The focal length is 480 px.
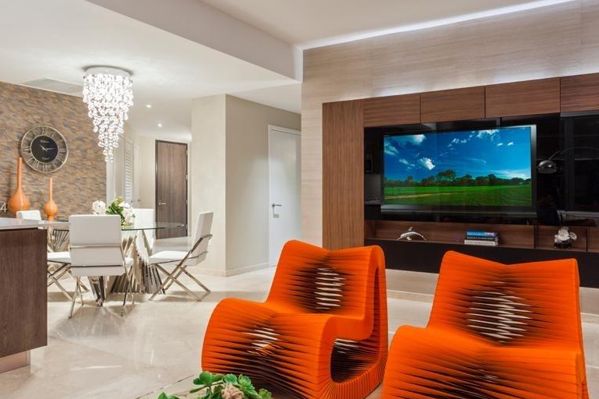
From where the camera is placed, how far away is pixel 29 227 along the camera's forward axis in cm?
314

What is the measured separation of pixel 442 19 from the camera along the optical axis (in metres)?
4.67

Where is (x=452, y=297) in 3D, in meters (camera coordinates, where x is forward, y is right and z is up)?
(2.43, 0.80, -0.51)

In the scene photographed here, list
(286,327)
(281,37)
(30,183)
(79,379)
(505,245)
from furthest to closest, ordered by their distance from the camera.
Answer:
(30,183) → (281,37) → (505,245) → (79,379) → (286,327)

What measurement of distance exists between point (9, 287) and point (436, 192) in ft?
11.7

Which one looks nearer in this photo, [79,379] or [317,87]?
[79,379]

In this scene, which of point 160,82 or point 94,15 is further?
point 160,82

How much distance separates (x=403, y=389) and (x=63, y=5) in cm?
339

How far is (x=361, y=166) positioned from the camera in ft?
16.6

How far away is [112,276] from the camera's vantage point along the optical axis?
4867 millimetres

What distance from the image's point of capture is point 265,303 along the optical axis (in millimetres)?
2807

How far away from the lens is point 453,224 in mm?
4671

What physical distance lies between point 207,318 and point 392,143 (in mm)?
2500

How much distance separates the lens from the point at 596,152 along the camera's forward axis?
3827 millimetres

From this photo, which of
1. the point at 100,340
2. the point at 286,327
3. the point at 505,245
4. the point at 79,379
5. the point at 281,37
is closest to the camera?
the point at 286,327

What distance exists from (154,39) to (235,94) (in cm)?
237

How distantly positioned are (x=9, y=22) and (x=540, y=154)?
4.47m

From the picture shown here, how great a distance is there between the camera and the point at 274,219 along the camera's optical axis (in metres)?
7.36

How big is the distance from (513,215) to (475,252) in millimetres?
468

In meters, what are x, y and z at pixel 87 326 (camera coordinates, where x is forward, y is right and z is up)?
(4.06, -1.78, -1.07)

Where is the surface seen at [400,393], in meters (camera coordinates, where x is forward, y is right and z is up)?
(2.00, 0.43, -0.83)

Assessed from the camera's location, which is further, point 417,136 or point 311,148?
point 311,148

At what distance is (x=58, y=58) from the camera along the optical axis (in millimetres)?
4814
